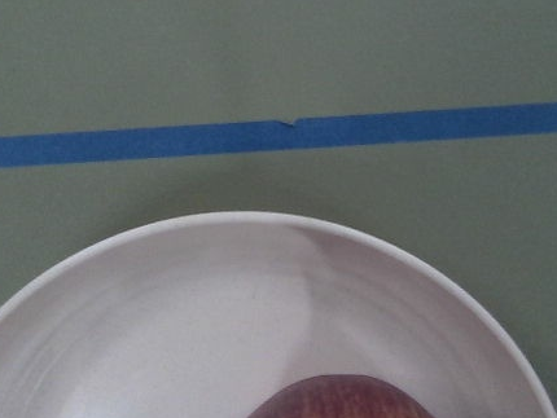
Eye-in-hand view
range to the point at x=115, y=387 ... 0.19m
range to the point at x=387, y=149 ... 0.20m
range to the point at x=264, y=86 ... 0.19m
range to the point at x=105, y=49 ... 0.19m
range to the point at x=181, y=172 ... 0.20m
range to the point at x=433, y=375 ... 0.19m
